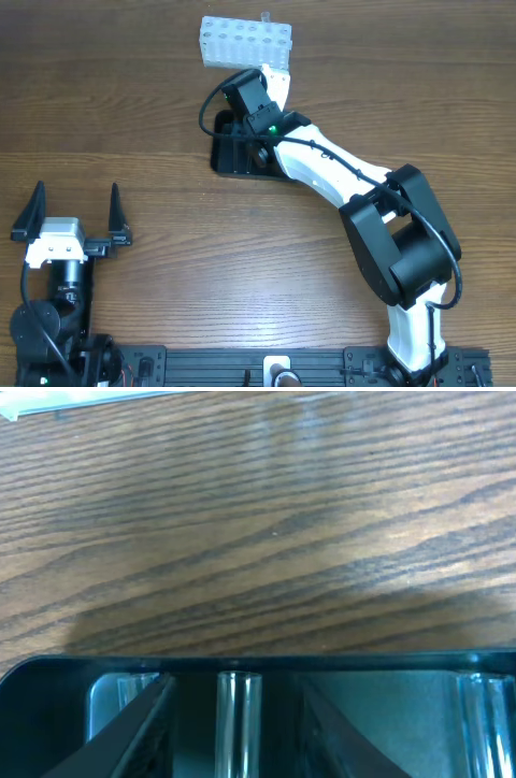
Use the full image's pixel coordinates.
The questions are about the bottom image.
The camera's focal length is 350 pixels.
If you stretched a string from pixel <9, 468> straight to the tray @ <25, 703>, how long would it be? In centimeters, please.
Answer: I'd say 13.2 cm.
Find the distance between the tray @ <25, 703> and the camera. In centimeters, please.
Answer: Roughly 11.0 cm from the viewpoint.
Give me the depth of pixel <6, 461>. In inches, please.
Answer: 7.0 in or so.
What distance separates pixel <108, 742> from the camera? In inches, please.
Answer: Depth: 2.7 in.
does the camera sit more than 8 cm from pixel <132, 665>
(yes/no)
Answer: yes
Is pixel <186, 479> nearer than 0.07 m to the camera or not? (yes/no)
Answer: no
